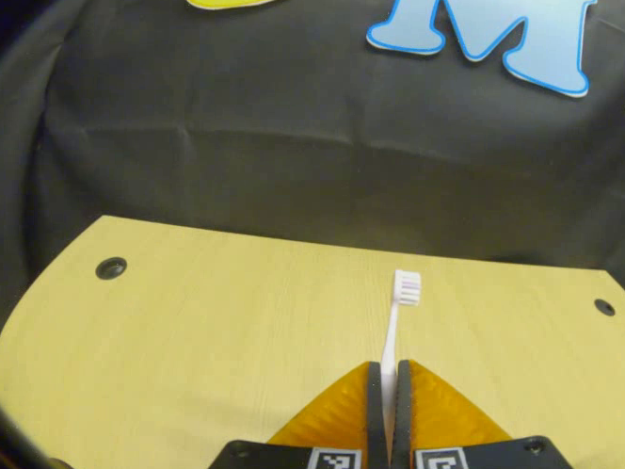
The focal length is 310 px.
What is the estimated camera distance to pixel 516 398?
250 millimetres

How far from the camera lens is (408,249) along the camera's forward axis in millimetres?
557

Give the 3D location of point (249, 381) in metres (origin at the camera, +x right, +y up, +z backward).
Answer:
(-0.077, -0.179, -0.290)

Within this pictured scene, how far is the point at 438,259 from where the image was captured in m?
0.535

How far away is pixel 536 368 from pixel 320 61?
2.104 ft

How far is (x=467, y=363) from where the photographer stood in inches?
12.31

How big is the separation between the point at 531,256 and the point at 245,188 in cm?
62.0

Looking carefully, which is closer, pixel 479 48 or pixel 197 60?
pixel 479 48

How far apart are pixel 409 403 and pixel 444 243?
0.504m

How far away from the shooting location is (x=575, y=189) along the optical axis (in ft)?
1.428

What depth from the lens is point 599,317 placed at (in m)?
0.358

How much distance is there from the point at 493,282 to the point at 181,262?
551 millimetres

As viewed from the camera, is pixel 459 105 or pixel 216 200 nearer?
pixel 459 105

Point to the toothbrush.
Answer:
(390, 355)

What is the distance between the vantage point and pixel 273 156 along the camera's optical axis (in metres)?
0.523

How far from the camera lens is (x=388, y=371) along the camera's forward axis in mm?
129

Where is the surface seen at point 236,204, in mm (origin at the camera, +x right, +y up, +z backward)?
(-148, 64, -568)
